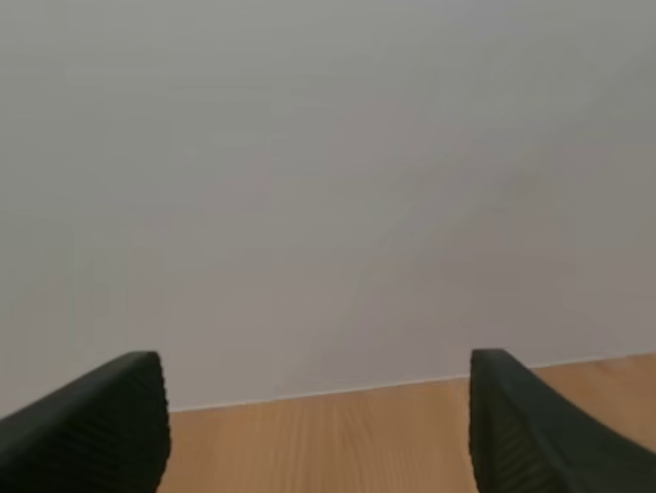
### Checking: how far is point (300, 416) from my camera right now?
52.8 cm

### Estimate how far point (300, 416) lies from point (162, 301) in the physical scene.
14.8 cm

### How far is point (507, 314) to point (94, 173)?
34.8 cm

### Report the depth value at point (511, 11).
41.6 cm

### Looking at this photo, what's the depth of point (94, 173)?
47.5 cm

